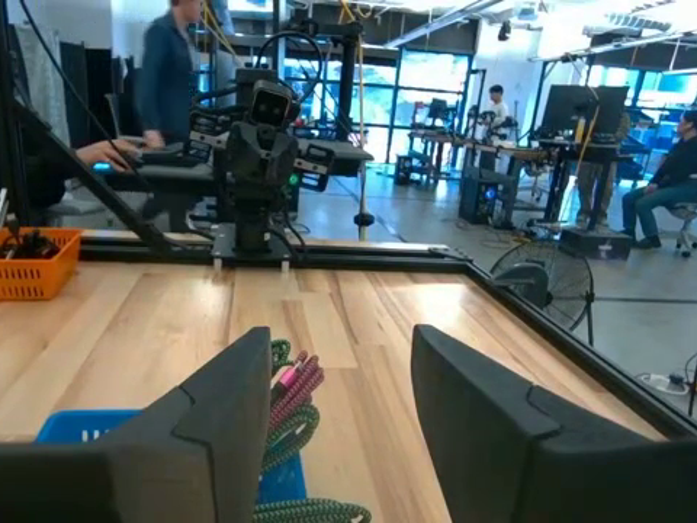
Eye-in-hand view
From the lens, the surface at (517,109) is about 17 feet away.
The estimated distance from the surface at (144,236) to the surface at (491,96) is 17 feet.
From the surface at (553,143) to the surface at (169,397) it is 17 feet.
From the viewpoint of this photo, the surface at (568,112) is 16 feet away.
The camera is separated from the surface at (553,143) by 16 feet.
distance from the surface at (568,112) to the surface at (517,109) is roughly 2 feet
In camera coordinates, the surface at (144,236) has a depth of 2 feet.
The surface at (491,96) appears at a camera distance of 17 feet.
